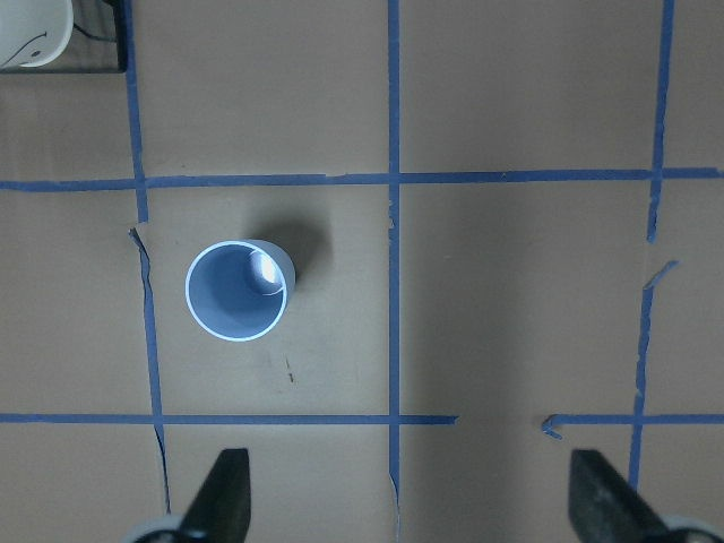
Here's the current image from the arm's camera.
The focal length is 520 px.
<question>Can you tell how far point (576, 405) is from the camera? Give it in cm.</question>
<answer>51.5</answer>
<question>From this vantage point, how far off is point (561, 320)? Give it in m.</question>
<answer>0.502</answer>
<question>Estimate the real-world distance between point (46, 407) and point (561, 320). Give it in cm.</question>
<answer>52.2</answer>
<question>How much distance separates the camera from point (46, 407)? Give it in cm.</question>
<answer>53.4</answer>
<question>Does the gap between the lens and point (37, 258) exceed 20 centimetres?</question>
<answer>Yes.</answer>
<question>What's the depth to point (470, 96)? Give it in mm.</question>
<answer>472</answer>
